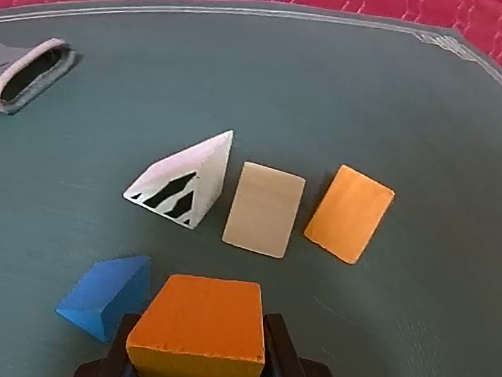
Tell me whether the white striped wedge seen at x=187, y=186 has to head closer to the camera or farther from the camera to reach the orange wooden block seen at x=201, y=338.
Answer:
Closer
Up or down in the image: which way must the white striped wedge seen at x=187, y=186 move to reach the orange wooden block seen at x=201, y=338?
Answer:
Down
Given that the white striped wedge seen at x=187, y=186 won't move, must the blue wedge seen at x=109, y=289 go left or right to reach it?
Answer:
Right
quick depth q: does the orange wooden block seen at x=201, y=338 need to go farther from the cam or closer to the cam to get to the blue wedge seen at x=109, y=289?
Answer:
Farther
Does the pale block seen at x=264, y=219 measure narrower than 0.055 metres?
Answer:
Yep
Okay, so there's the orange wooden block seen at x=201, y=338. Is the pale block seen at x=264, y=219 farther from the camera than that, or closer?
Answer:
Farther
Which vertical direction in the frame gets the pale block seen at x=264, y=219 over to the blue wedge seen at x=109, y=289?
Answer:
Down
